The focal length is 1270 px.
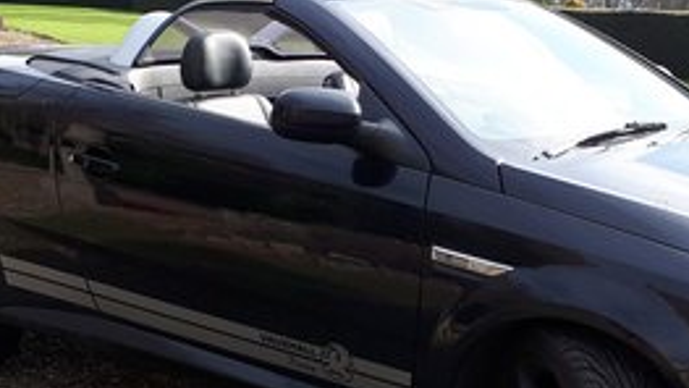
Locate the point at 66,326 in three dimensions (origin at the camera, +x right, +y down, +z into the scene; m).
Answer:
(-0.95, 0.46, 4.41)

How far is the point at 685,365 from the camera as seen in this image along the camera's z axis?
115 inches

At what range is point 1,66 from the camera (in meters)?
4.74

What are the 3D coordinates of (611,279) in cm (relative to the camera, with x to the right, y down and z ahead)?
(65, 21, 306)

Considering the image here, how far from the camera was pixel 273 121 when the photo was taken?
144 inches

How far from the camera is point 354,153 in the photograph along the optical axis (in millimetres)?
3586

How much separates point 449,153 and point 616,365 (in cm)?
75

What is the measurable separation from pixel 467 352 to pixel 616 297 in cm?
47

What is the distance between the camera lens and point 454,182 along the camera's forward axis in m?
3.39

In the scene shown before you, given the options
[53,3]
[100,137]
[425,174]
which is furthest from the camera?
[53,3]

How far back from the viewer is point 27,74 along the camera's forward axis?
4.60 m

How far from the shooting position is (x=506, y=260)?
3.23m

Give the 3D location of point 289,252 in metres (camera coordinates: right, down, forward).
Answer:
(-0.16, 0.17, 3.69)

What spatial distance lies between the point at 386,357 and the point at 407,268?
0.89 ft

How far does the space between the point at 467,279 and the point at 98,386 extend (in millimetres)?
2048

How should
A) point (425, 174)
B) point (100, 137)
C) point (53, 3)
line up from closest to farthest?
point (425, 174) < point (100, 137) < point (53, 3)

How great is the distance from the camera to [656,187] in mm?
3316

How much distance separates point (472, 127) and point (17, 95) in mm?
1801

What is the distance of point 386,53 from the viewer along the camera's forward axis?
3741 millimetres

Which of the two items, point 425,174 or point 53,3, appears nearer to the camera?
point 425,174

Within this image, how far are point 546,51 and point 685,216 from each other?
130cm

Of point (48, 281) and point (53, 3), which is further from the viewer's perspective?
point (53, 3)
